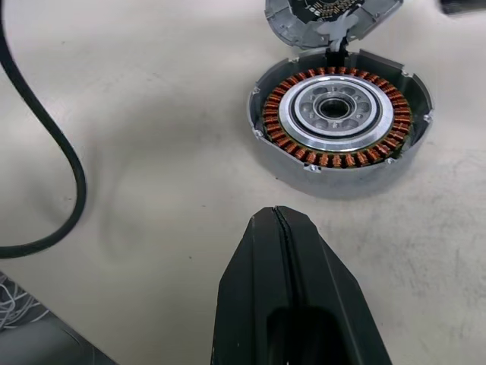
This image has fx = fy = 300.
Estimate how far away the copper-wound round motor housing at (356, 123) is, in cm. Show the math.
Actual size ~ 9.0 cm
Opposite edges: (250, 123), (430, 123)
Size in pixels = 430 - 250 = 180 px
Depth = focal length * actual size / size in pixels = 300 * 9.0 / 180 = 15.0 cm
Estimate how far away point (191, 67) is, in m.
0.23
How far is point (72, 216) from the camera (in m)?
0.17
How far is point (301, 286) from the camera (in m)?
0.06
